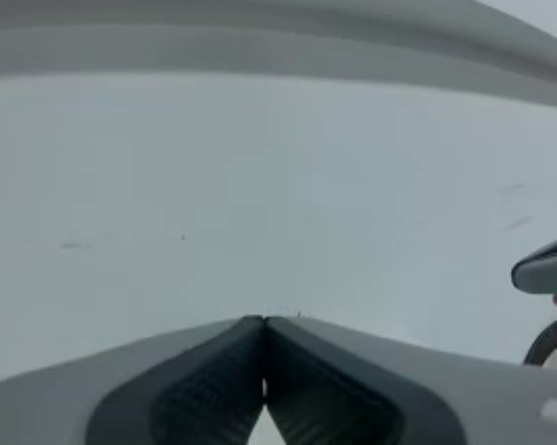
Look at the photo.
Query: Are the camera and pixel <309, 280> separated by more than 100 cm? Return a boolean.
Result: false
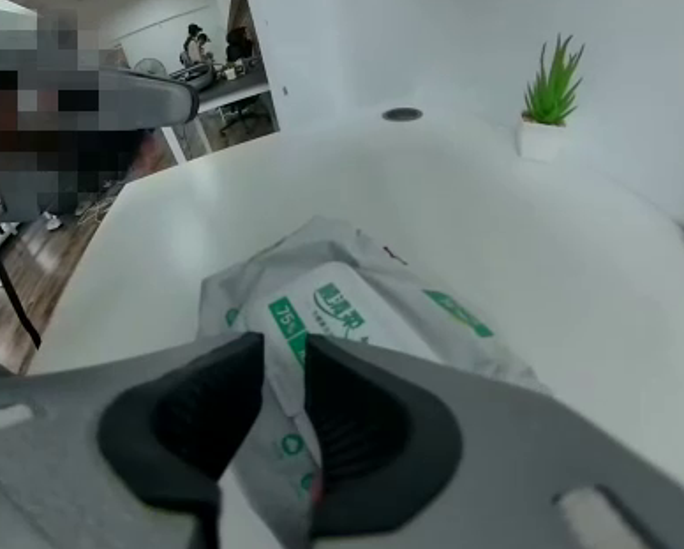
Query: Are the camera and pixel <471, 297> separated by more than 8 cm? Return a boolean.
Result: true
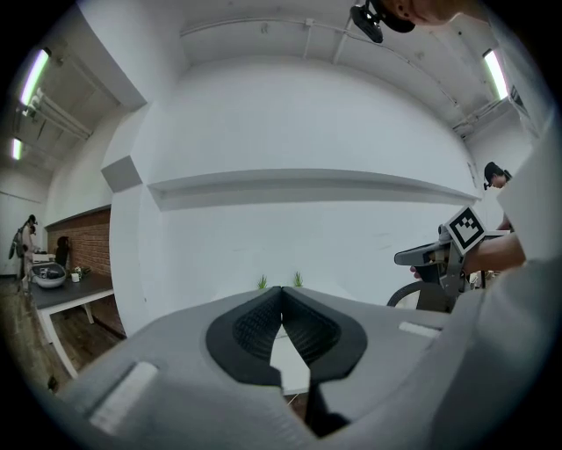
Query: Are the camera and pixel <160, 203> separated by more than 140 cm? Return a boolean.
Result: false
